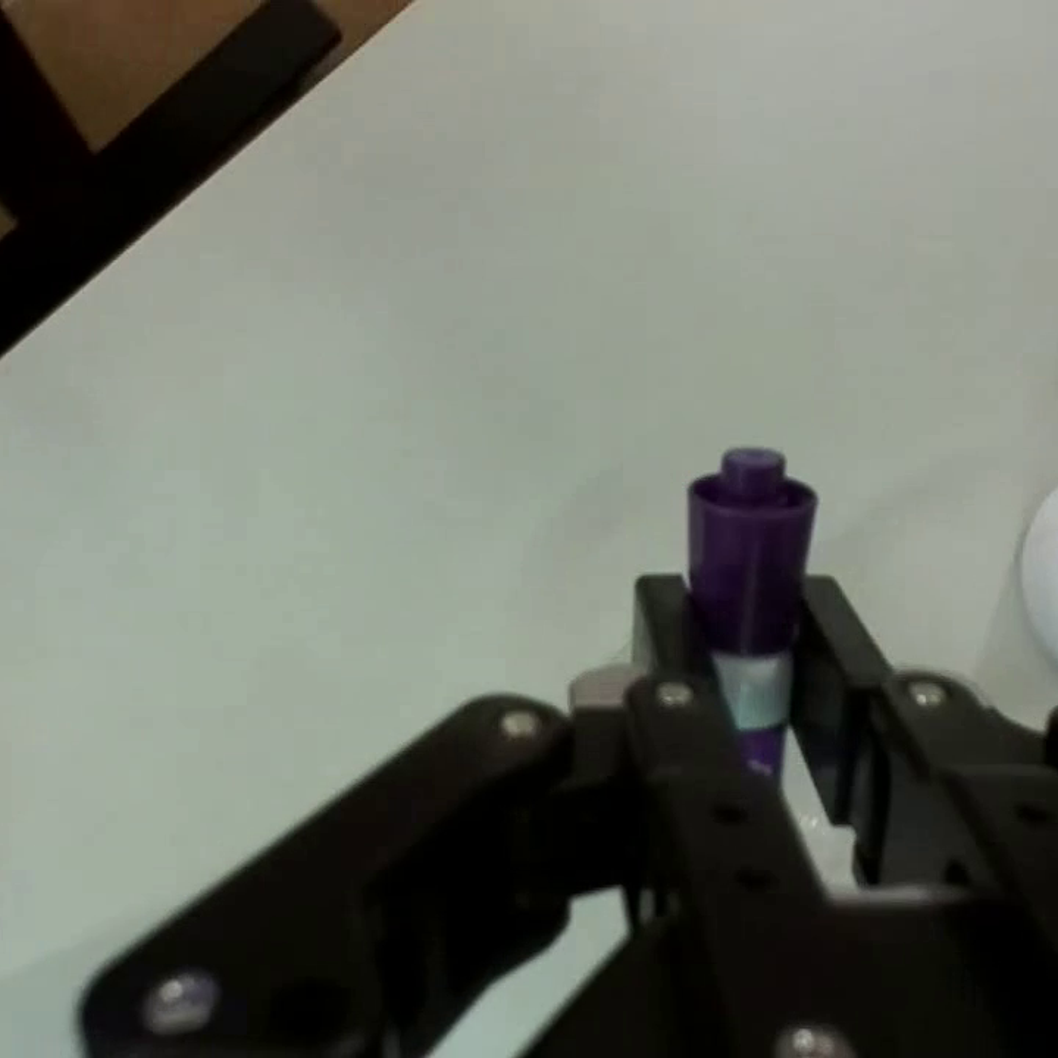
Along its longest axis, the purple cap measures 3.1 cm.
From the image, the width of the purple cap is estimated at 1.7 cm.
